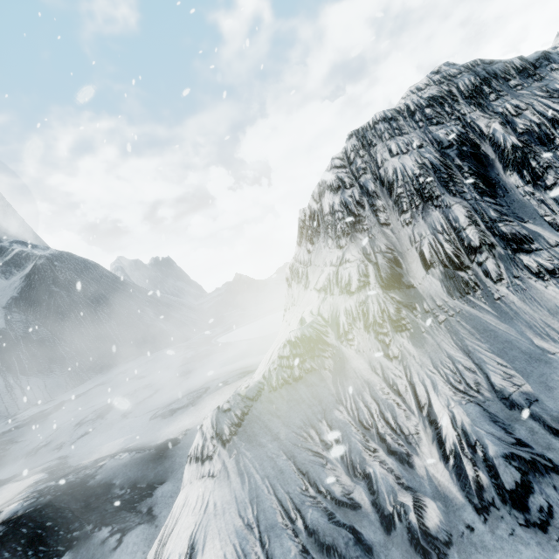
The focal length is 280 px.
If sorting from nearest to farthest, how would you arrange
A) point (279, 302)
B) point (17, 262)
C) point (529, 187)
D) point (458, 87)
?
point (529, 187) → point (458, 87) → point (279, 302) → point (17, 262)

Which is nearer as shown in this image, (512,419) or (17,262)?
(512,419)

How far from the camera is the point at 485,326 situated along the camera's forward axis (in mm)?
3219

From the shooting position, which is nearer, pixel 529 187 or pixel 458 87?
pixel 529 187

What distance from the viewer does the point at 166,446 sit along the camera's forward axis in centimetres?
476

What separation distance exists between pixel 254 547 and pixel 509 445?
2060 mm

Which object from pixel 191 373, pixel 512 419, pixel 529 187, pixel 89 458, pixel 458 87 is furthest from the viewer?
pixel 191 373

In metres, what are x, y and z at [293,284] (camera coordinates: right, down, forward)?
(0.28, 0.10, 5.69)

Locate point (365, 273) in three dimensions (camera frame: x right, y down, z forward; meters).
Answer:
(1.25, -0.08, 4.07)

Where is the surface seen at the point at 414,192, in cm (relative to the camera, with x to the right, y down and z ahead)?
(221, -142, 457)

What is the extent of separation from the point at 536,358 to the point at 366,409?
178 cm

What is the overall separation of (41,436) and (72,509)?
770 cm

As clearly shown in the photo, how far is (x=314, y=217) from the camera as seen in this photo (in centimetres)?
580

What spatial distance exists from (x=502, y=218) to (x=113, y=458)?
281 inches

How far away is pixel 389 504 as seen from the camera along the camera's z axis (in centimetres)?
212

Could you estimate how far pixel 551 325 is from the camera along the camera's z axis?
119 inches

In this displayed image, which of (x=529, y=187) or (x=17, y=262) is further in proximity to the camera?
(x=17, y=262)

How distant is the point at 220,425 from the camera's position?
2.97m

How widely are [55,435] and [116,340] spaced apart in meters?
12.2

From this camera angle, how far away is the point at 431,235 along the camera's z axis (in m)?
4.14

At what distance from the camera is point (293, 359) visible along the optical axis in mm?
3611

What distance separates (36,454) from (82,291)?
53.7 feet

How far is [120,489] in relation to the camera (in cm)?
385
